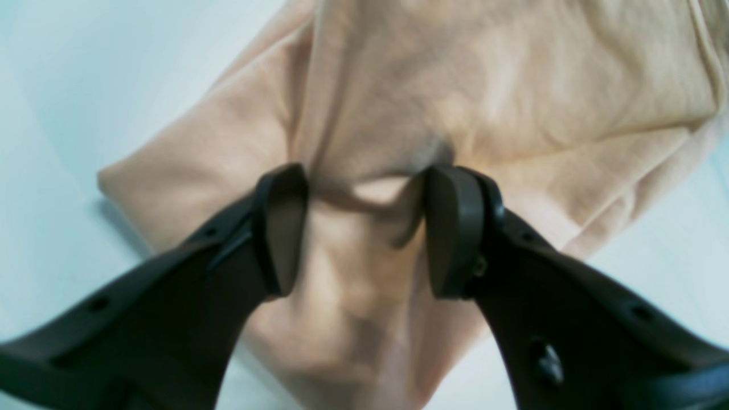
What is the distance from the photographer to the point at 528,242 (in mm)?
77

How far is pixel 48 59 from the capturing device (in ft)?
0.355

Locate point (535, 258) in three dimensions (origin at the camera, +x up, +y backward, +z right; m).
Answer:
(-0.012, -0.070, 0.038)

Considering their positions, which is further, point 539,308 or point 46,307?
point 46,307

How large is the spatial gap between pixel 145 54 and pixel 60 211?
6.7 cm

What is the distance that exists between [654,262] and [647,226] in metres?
0.016

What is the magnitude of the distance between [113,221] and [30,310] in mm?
49

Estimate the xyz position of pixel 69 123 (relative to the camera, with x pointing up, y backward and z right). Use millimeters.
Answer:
(31, -111, -110)

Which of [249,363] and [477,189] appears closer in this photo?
[477,189]

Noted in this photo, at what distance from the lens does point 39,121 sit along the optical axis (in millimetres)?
110

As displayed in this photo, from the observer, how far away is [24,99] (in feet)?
0.357

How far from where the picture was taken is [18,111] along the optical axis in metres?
0.109

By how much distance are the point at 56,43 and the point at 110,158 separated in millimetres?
44

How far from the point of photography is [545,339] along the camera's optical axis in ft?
0.220

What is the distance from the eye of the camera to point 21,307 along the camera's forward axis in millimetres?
117

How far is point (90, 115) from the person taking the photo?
11.1 centimetres

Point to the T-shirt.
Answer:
(513, 85)

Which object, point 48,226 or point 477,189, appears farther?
point 48,226
